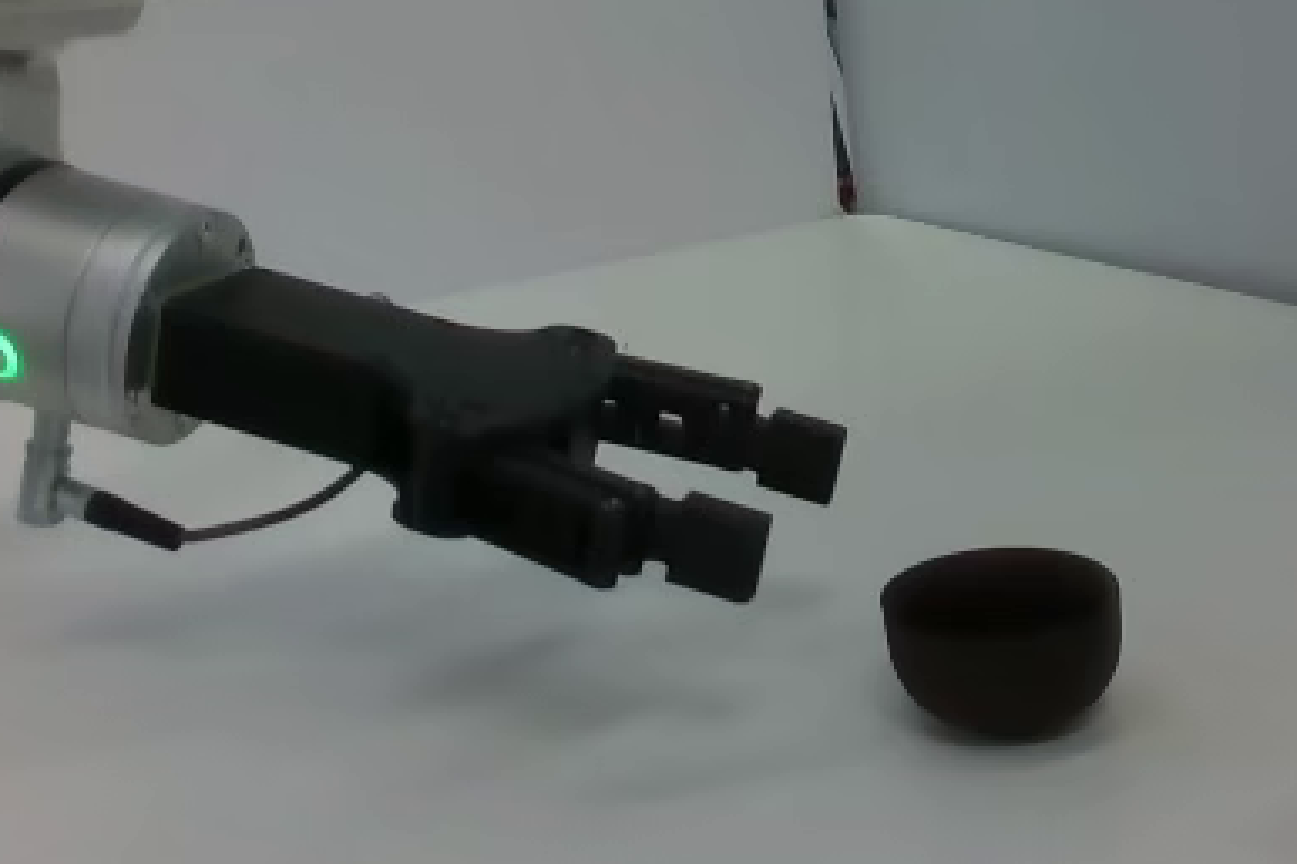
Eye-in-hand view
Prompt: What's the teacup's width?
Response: It's about 49 millimetres across.

